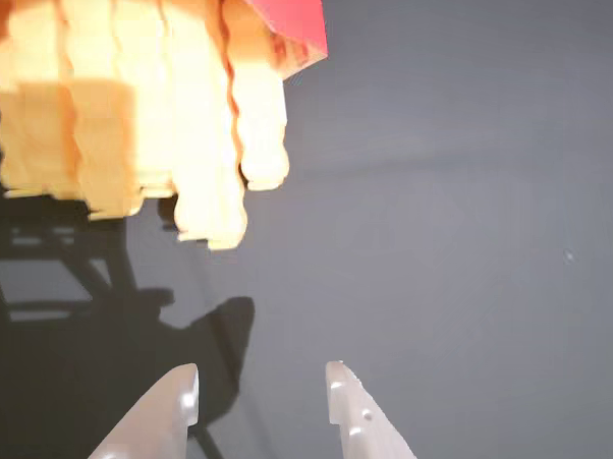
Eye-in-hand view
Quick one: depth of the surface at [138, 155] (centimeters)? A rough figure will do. ~13 cm
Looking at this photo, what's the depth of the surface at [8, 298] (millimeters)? ~168 mm
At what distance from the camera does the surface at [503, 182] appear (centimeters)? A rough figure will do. ~17 cm
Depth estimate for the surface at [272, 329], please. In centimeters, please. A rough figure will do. ~17 cm
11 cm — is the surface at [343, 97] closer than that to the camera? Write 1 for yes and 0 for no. 0
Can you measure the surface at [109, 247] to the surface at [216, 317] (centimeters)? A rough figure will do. ~4 cm
